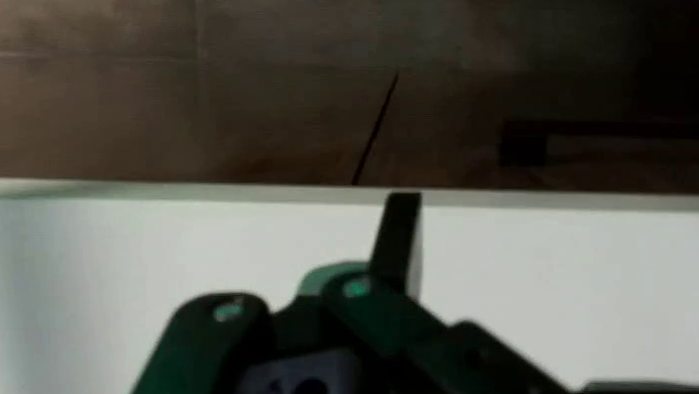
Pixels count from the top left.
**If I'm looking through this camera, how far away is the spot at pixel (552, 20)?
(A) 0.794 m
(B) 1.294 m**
(B) 1.294 m

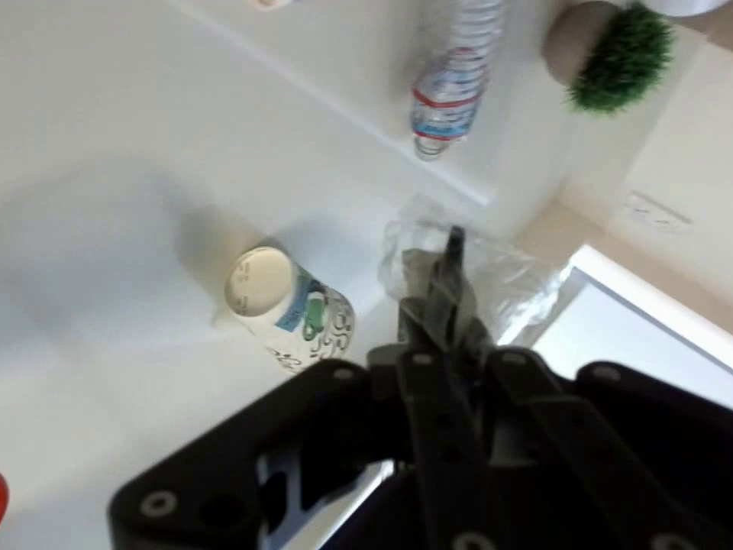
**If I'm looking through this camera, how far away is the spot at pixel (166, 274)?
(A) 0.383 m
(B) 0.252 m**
(A) 0.383 m

